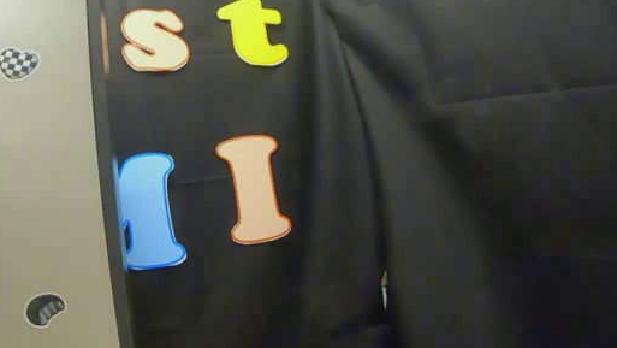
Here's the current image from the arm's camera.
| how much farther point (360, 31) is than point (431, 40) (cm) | 14.2 |
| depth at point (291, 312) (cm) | 98.1 |
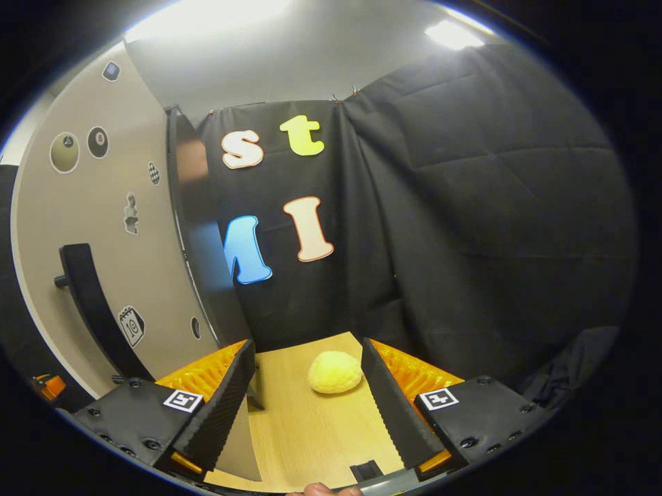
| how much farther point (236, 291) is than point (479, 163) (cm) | 22.8 |
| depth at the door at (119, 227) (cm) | 15.5 |
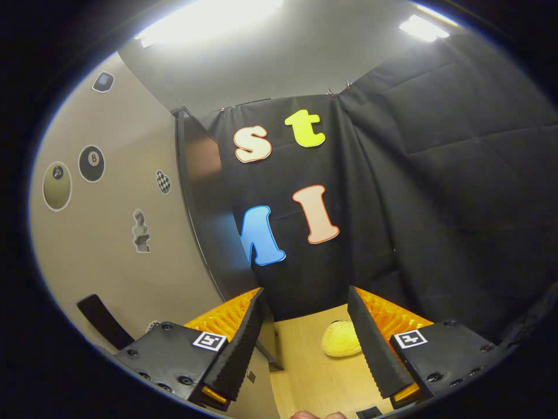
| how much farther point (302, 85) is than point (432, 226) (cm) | 47.5 |
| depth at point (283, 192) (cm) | 88.5 |
